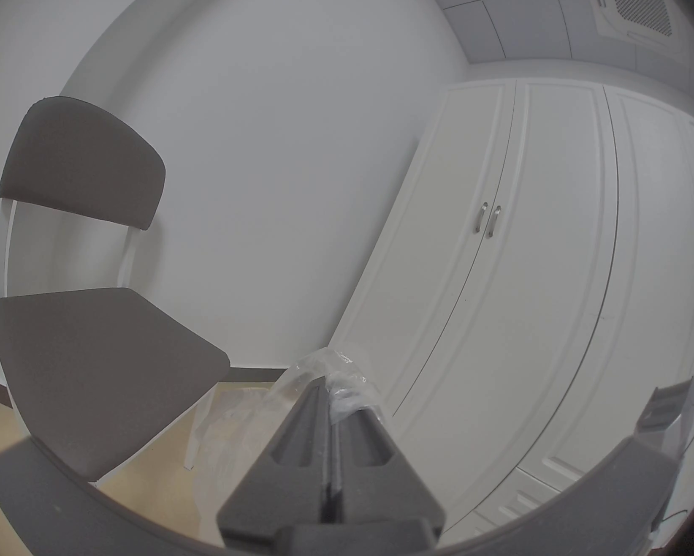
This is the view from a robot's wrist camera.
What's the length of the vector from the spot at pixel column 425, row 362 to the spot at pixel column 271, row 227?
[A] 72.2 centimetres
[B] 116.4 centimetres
[A]
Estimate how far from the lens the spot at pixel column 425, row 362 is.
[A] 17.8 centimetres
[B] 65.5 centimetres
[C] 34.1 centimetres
[B]
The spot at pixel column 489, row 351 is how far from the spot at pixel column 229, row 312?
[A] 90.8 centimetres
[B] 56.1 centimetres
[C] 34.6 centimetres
[A]
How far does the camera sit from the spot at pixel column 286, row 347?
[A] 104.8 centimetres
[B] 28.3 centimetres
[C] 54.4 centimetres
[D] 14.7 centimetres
[A]
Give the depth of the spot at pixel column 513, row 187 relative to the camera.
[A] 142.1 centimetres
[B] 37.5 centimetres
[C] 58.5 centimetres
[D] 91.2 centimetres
[C]
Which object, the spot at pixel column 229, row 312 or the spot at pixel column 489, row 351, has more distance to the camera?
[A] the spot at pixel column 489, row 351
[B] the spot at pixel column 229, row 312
[B]
